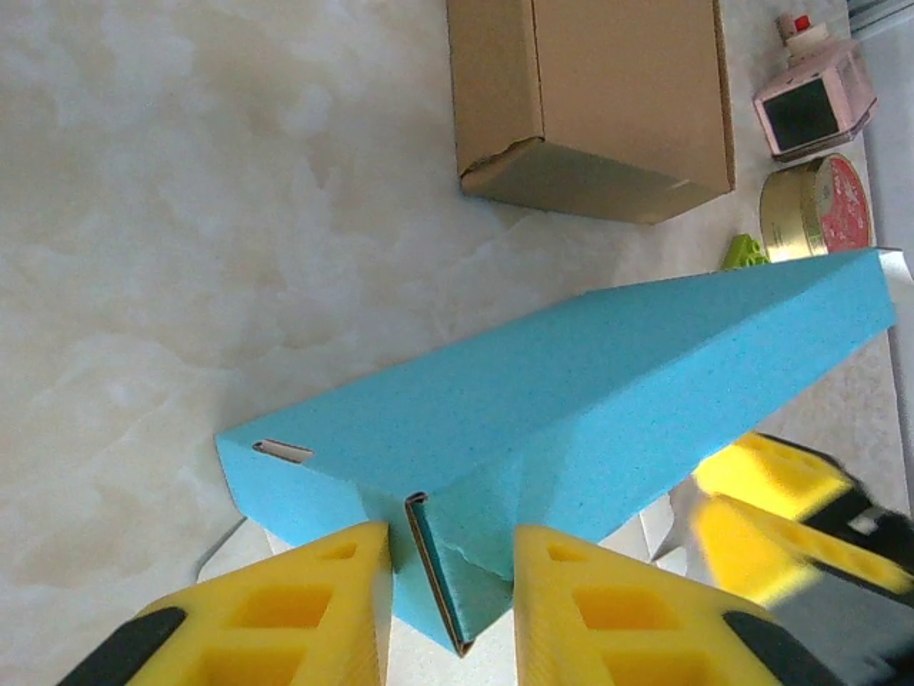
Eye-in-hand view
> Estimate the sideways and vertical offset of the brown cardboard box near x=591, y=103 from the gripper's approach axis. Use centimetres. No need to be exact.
6 centimetres right, 6 centimetres up
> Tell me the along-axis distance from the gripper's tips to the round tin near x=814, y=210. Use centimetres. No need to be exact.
about 33 centimetres
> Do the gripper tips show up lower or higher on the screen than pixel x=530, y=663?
higher
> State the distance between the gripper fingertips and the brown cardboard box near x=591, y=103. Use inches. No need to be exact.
about 8 inches
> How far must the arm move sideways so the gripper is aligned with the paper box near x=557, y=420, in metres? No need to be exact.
0.02 metres right
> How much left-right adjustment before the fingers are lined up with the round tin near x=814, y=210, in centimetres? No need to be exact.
26 centimetres right
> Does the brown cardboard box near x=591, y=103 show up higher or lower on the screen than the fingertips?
higher
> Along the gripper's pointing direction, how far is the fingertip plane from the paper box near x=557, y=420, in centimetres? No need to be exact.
about 2 centimetres
